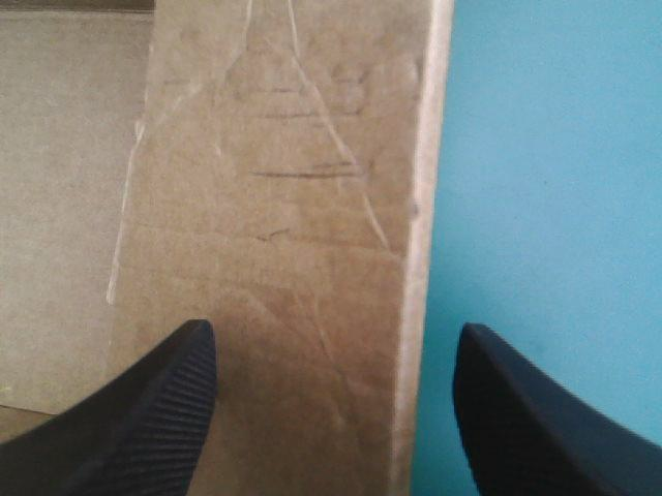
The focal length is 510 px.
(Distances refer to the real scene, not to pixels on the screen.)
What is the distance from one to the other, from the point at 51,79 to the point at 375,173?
7.33 inches

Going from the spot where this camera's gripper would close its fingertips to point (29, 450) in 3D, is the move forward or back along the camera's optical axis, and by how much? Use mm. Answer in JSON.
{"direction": "back", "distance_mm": 54}

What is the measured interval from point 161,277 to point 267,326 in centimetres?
3.8

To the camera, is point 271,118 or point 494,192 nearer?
point 271,118

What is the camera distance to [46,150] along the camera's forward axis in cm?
22.6

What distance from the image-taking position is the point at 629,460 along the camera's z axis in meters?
0.068

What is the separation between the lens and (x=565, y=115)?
0.199 metres

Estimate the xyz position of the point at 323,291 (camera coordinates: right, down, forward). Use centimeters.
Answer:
(-0.1, 1.5, 11.4)

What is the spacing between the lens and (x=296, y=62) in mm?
122

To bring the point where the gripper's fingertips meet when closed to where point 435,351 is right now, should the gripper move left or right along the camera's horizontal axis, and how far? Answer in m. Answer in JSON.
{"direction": "right", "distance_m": 0.040}

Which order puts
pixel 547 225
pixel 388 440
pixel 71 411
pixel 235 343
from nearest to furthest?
pixel 71 411 < pixel 388 440 < pixel 235 343 < pixel 547 225

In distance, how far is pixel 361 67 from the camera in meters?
0.113

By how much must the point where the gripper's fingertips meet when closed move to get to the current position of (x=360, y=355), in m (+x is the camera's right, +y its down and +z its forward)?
(0.005, -0.004, -0.014)

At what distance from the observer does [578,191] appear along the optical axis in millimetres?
196

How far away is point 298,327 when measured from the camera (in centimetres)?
11.7

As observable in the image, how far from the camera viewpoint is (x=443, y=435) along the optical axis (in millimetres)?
198

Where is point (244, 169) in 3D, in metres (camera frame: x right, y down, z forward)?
(-0.021, -0.014, 0.128)

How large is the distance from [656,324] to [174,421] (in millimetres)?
176

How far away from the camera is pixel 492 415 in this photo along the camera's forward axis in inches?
3.86

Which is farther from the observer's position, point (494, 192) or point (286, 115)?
point (494, 192)

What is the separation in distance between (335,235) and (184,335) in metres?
0.038

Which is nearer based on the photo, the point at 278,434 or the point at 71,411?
the point at 71,411

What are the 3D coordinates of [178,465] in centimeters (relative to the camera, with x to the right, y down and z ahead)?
(-2.8, 4.6, 9.7)

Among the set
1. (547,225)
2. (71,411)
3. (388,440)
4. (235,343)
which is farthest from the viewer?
(547,225)

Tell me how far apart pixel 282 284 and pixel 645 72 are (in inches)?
6.57

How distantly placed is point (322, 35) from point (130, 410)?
8.8 centimetres

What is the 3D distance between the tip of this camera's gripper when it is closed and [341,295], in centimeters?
2.0
